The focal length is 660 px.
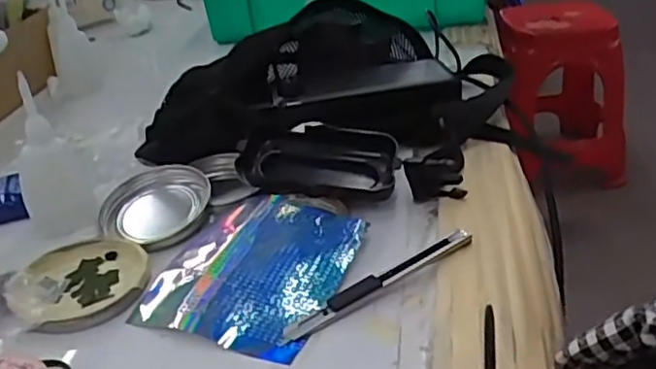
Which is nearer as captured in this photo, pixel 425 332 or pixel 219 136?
pixel 425 332

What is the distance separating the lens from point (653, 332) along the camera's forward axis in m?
0.254

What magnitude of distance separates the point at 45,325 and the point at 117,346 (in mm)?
44

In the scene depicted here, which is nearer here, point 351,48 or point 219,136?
point 219,136

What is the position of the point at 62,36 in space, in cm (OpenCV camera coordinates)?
(-28.8, -16.1, 71.9)

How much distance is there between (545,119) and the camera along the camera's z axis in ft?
7.118

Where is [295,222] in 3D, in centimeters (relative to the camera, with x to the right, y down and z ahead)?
(-2.1, 2.5, 42.7)

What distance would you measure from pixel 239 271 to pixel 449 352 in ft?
0.434

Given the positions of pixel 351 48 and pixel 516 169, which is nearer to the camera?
pixel 516 169

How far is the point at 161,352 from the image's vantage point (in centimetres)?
35.0

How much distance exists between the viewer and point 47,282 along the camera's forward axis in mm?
405

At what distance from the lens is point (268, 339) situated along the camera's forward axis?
35.4 cm

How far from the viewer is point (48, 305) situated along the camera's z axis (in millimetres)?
382

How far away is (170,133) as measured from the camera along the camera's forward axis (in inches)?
19.95

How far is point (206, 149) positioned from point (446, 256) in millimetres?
228

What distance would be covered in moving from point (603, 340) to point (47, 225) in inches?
14.49

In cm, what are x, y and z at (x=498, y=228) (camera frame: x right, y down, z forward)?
(10.7, 2.8, 41.7)

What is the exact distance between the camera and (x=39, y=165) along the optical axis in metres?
0.453

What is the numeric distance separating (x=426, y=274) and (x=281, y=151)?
0.156 m

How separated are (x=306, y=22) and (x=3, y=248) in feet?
1.071

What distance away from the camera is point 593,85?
205.7 centimetres

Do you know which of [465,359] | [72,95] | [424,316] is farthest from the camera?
[72,95]

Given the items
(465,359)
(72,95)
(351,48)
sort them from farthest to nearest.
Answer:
(72,95), (351,48), (465,359)
